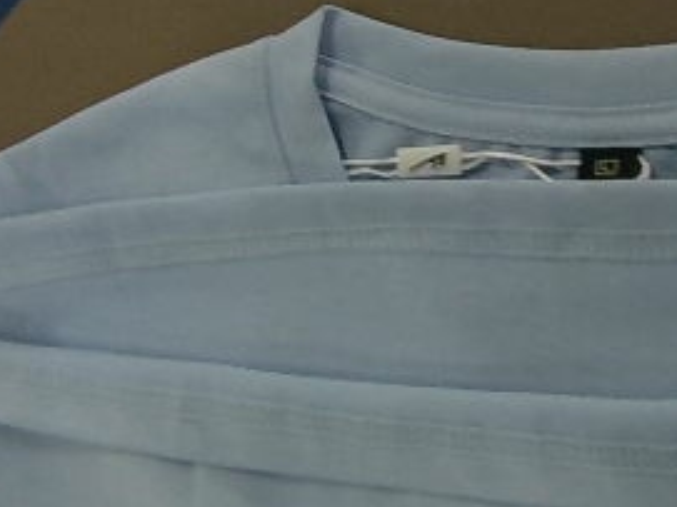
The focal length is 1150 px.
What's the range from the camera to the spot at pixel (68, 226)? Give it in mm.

365 mm

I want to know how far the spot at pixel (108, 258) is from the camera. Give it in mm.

358 mm

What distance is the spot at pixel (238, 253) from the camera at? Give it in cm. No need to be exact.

34 cm

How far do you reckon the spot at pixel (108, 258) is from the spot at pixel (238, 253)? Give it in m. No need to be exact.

0.05 m

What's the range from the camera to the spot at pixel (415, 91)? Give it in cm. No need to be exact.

31 cm

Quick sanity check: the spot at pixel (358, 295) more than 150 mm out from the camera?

yes

